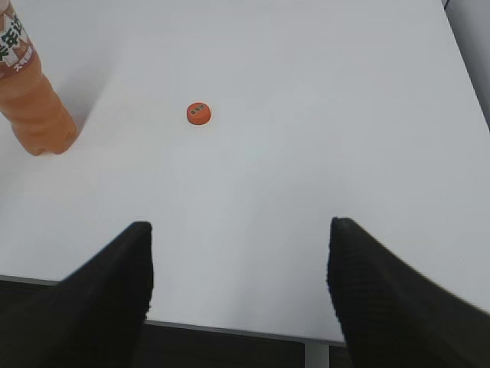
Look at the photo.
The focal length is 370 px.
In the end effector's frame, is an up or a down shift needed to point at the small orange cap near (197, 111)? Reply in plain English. For pointing at the small orange cap near (197, 111), the required vertical shift in the gripper's own frame is down.
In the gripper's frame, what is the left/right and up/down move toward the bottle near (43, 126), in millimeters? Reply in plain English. The sideways and vertical offset from the gripper's axis to the bottle near (43, 126) is 206 mm left and 51 mm down.
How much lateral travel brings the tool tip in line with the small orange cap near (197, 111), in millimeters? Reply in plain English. I need to move sideways to line up with the small orange cap near (197, 111), and the move is 48 mm left.
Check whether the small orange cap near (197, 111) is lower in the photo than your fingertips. No.
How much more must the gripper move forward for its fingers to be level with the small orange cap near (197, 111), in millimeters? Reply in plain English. Along the tool axis, the small orange cap near (197, 111) sits beyond the tool tip by 345 mm.
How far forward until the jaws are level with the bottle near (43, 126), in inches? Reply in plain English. To be level with the bottle near (43, 126), the gripper must still advance 11.4 in.
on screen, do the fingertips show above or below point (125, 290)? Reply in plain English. The fingertips appear above point (125, 290) in the frame.
